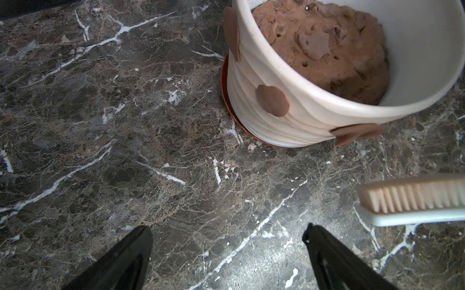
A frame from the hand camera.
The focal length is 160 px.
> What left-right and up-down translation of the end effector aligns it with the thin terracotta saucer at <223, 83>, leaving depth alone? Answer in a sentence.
Along its own axes, the gripper should go toward the thin terracotta saucer at <223, 83> by 0.8 cm left and 4.5 cm up.
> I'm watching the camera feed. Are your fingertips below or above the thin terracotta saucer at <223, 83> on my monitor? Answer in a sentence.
In the picture, the fingertips are below the thin terracotta saucer at <223, 83>.
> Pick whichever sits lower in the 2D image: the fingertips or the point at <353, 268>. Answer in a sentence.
In the 2D image, the point at <353, 268> appears lower than the fingertips.
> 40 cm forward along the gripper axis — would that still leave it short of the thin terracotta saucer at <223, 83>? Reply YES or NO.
NO
